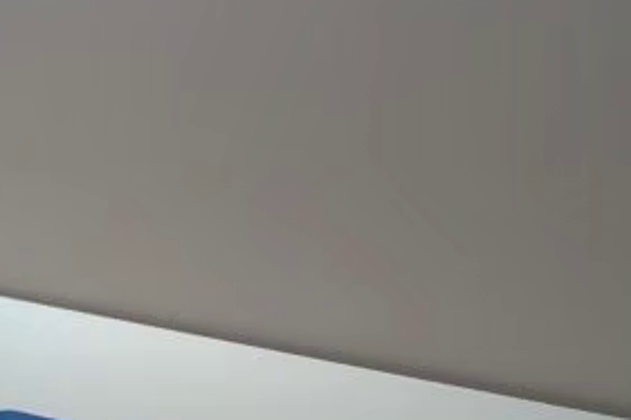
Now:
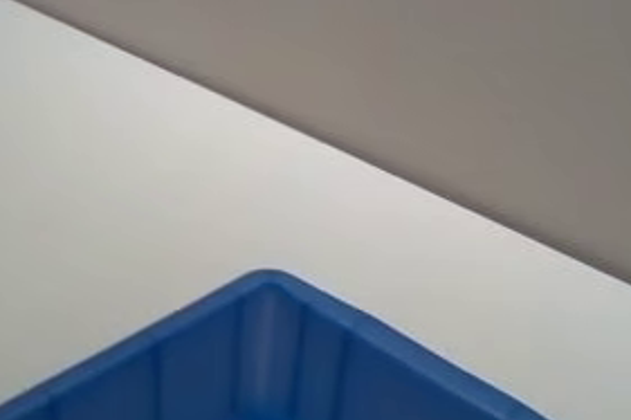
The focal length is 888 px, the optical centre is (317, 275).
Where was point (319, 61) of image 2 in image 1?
[27, 233]
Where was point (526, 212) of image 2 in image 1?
[237, 322]
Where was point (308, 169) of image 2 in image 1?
[36, 330]
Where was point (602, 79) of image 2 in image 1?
[265, 197]
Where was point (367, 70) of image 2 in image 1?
[71, 232]
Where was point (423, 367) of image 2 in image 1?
out of view
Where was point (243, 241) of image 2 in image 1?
out of view
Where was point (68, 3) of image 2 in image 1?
out of view
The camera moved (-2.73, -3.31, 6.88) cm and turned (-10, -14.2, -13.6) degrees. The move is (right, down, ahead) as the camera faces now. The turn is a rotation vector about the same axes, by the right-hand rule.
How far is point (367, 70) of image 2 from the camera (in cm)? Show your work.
Match in image 1: (71, 232)
Lens distortion: small
With the camera's turn undone = (71, 232) rotated by (10, 14.2, 13.6) degrees = (327, 48)
Disparity in x = 327 - 367 = -40 px
Pixels from centre = 327 - 317 = 10 px
Depth = (focal length · move right - pixels from centre · move ahead) / disparity = (888 · (-2.73) - 10 · 6.88) / (-40) = (-2424.24 - 68.8) / (-40) = -2493.04 / (-40) = 62.3 cm
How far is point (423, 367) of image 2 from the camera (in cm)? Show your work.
Match in image 1: out of view, so can't triangulate
Depth ≈ 33.6 cm
